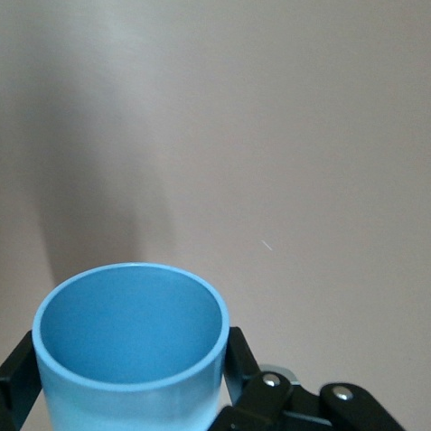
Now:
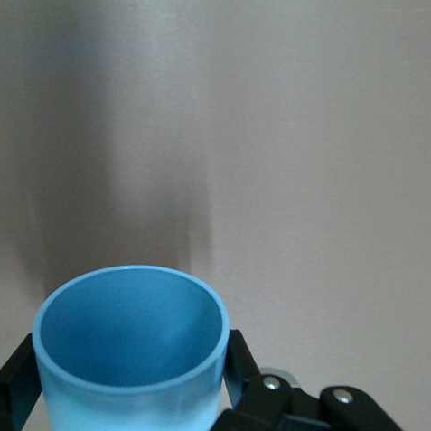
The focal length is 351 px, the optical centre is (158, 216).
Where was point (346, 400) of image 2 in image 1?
on the gripper
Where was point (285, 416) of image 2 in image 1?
on the gripper
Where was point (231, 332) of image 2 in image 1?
on the gripper
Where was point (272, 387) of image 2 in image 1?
on the gripper
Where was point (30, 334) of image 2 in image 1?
on the gripper
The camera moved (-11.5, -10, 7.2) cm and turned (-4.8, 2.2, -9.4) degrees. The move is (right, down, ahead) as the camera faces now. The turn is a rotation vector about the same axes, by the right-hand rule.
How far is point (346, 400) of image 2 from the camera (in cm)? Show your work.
Match in image 1: it moves with the camera, so can't triangulate
Depth ≈ 9.8 cm
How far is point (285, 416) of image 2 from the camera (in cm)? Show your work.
Match in image 1: it moves with the camera, so can't triangulate
Depth ≈ 9.5 cm
